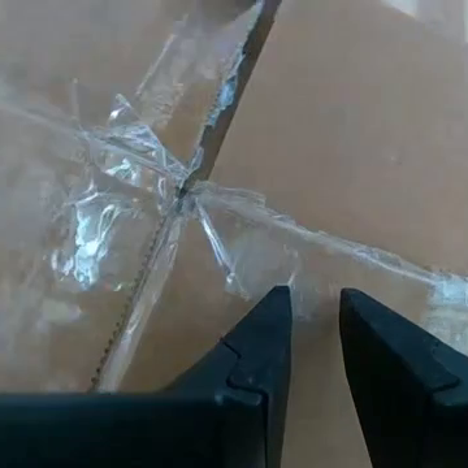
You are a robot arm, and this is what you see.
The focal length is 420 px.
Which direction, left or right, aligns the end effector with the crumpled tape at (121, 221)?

It's left for the crumpled tape at (121, 221).

